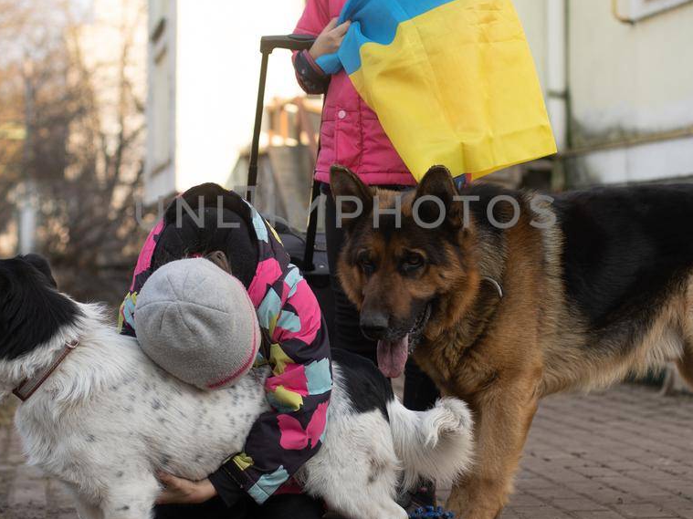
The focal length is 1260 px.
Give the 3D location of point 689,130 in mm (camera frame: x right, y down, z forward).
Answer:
(2640, -991, 9664)

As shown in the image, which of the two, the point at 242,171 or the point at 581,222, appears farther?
the point at 242,171

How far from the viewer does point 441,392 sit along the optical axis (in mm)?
4709

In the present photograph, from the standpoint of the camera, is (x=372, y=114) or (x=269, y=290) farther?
(x=372, y=114)

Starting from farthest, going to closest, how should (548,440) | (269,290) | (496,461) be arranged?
1. (548,440)
2. (496,461)
3. (269,290)

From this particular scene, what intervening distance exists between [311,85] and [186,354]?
141cm

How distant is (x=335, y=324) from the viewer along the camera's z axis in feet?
15.8

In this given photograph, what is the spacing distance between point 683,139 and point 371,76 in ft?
20.2

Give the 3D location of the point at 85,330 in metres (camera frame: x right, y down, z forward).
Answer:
(-0.73, 0.20, 3.52)

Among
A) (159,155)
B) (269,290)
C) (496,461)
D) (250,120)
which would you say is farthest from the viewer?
(159,155)

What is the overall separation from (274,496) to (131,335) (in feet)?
2.12

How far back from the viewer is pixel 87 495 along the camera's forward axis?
138 inches

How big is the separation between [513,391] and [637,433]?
282 centimetres

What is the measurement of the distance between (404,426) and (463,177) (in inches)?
38.6

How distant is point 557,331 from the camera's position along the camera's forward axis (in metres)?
4.74

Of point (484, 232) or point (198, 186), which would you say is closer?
point (198, 186)

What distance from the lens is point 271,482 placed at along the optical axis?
12.0ft

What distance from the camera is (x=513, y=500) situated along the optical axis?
5.29 metres

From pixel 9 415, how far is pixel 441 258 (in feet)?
14.7

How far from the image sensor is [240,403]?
366cm

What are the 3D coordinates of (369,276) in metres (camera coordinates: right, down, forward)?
(0.08, 0.06, 4.31)

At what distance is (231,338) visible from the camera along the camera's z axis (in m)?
3.44

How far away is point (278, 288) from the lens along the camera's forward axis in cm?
368
